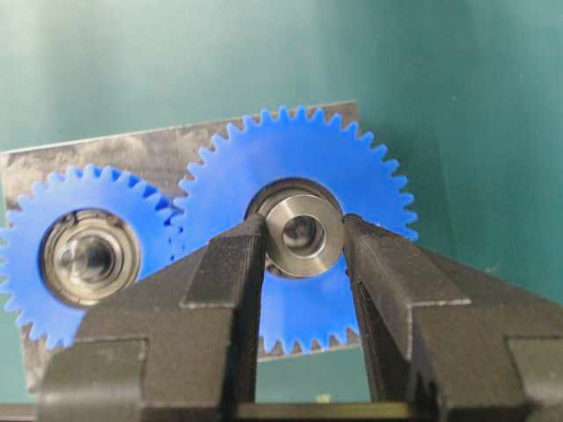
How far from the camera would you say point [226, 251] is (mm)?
123 mm
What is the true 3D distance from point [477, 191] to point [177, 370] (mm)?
213 mm
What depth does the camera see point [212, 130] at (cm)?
23.3 cm
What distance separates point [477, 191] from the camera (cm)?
25.7 cm
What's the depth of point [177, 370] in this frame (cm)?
7.4 cm
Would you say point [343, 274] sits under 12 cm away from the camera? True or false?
False
